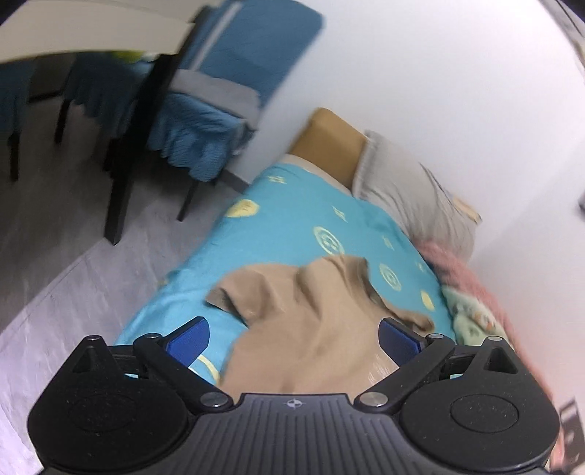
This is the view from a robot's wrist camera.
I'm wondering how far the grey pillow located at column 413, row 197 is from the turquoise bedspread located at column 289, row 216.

~595 millimetres

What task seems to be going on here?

A gripper seems to be about to handle or fold a tan garment on a bed.

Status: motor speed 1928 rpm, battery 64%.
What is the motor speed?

1928 rpm

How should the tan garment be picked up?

Pinch an edge and lift gently.

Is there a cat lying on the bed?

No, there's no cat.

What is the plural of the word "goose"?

Geese

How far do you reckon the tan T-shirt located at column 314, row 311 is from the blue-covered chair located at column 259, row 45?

~1042 millimetres

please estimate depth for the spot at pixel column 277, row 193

~632 millimetres

